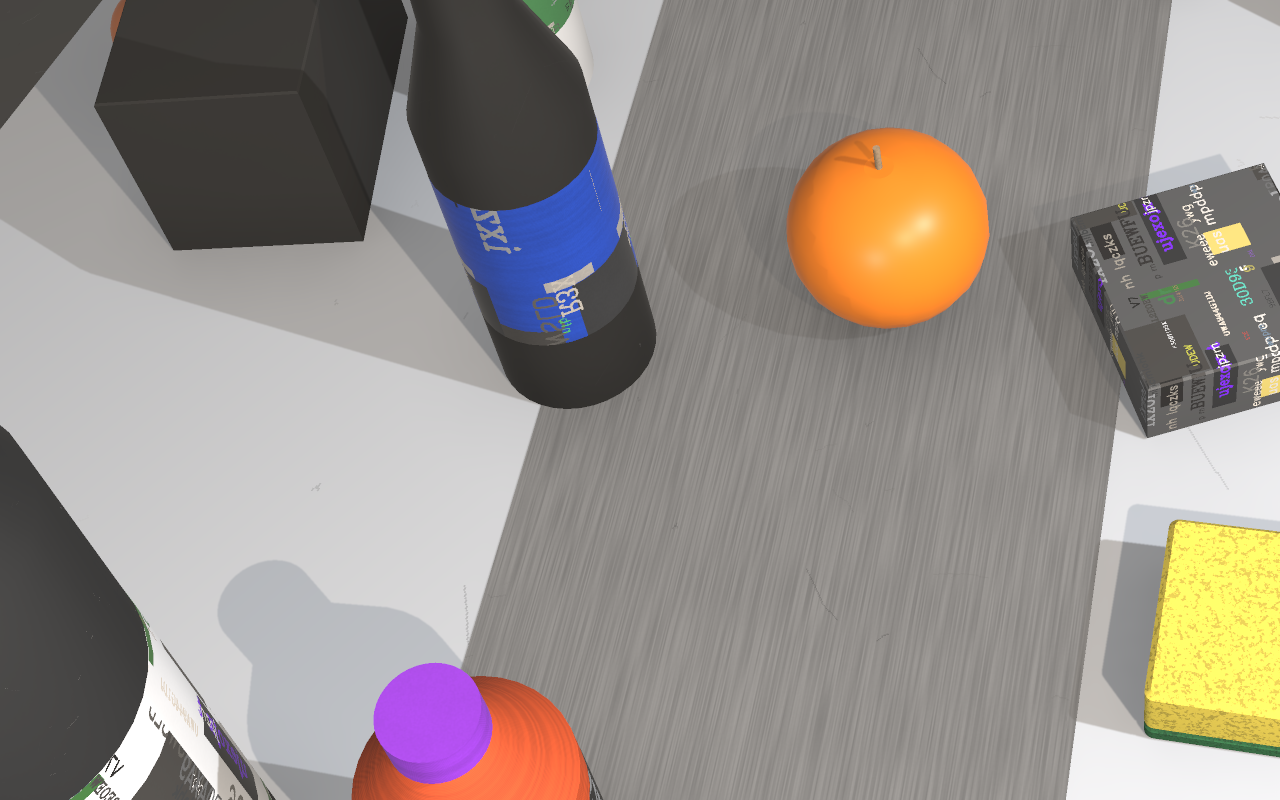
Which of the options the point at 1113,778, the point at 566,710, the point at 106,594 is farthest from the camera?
the point at 566,710

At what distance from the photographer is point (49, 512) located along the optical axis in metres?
0.552

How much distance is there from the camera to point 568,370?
80.2 cm

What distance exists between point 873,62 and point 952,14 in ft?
0.130

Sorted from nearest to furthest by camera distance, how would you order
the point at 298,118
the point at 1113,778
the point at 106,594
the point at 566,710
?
the point at 106,594
the point at 1113,778
the point at 566,710
the point at 298,118

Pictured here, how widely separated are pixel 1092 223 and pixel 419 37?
25.4 cm

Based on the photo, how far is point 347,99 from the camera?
0.873 metres

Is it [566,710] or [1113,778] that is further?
[566,710]

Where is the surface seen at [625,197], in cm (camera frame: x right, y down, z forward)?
(-0.6, -8.0, 87.7)

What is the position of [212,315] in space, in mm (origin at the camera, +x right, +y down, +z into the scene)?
(-170, -34, 880)

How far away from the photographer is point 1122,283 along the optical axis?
2.534ft

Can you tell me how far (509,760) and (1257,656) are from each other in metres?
0.240

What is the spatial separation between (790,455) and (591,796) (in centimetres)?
19.3

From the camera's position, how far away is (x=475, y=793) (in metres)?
0.603

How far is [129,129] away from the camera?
84.3cm

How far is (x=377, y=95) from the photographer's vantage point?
2.991 ft

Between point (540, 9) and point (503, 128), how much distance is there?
0.175m

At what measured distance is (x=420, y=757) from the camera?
0.589 m

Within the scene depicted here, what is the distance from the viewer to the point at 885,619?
74.7 centimetres

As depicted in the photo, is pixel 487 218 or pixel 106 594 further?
pixel 487 218

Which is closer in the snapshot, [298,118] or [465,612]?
[465,612]

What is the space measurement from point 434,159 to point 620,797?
0.217 meters

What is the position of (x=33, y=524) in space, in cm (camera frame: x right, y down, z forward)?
(-14.8, 3.0, 53.9)
